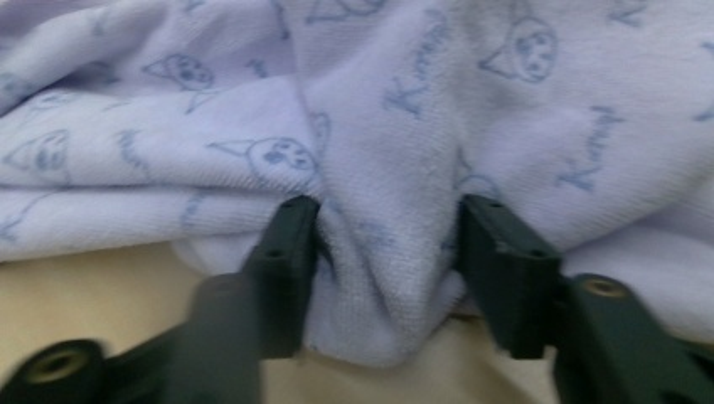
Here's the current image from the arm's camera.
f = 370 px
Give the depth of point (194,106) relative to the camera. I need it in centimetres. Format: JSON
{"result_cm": 13.9}
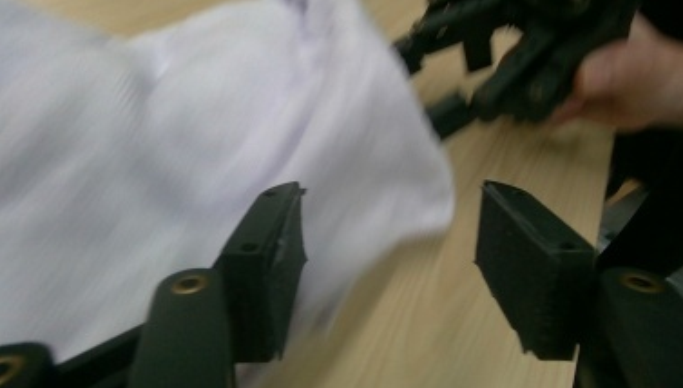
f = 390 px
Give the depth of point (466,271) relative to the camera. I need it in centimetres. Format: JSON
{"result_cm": 21.3}
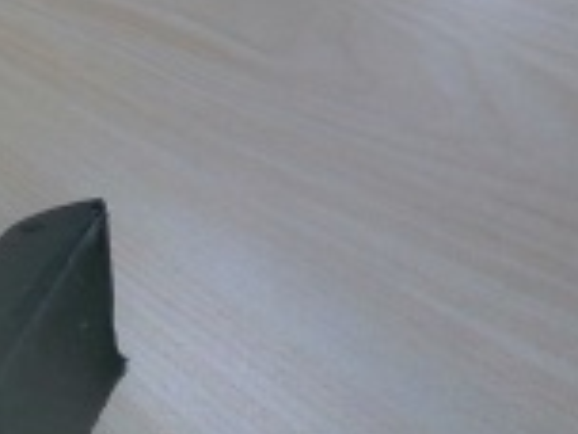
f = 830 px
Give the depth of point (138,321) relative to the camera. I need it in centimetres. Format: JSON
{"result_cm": 18.6}
